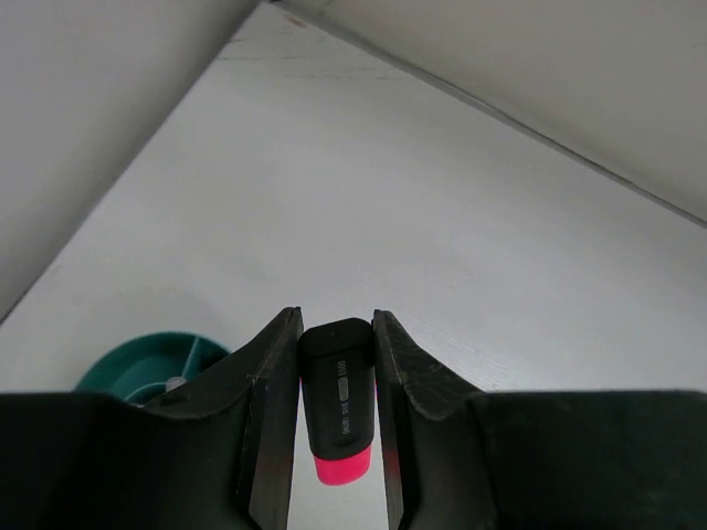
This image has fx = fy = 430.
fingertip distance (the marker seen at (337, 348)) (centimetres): 1.8
